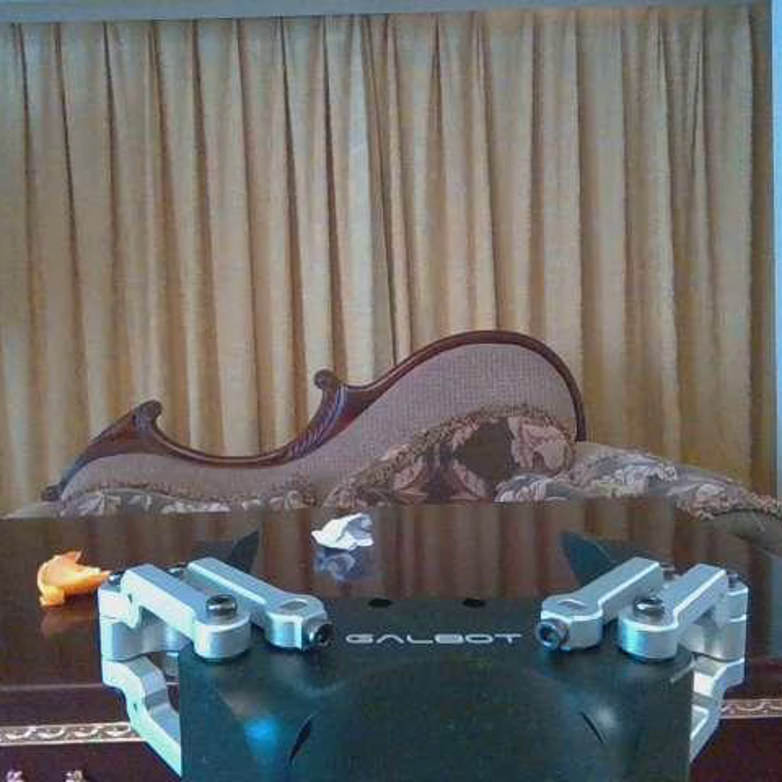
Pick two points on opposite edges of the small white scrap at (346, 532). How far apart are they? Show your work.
Real span ≈ 6.1 cm
Endpoints: (315, 540), (370, 527)
Span in the image = √((370 - 315)² + (540 - 527)²) = 57 px
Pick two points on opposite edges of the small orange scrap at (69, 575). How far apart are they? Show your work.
Real span ≈ 3.9 cm
Endpoints: (61, 554), (77, 594)
Span in the image = √((77 - 61)² + (594 - 554)²) = 43 px
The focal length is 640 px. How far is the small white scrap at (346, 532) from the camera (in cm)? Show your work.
Distance from the camera = focal length × real span / span in the image = 640 × 6.1 / 57 = 68.5 cm
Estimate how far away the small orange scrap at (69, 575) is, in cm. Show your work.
Distance from the camera = focal length × real span / span in the image = 640 × 3.9 / 43 = 58.0 cm
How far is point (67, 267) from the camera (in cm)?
249.1
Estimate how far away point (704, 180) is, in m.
2.56
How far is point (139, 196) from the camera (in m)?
2.48
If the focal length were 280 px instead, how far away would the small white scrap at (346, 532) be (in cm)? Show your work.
Distance from the camera = focal length × real span / span in the image = 280 × 6.1 / 57 = 30.0 cm
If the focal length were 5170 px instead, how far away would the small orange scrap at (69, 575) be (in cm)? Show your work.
Distance from the camera = focal length × real span / span in the image = 5170 × 3.9 / 43 = 468.9 cm
